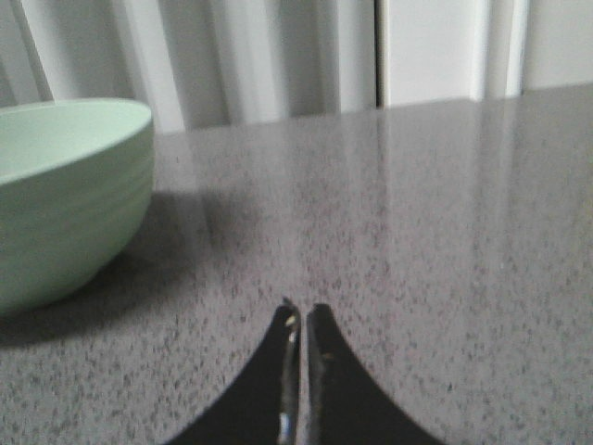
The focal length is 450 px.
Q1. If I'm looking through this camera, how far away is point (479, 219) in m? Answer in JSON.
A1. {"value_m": 0.320}

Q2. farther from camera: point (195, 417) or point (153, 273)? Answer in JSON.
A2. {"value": "point (153, 273)"}

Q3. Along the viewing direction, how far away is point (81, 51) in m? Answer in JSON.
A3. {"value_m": 0.605}

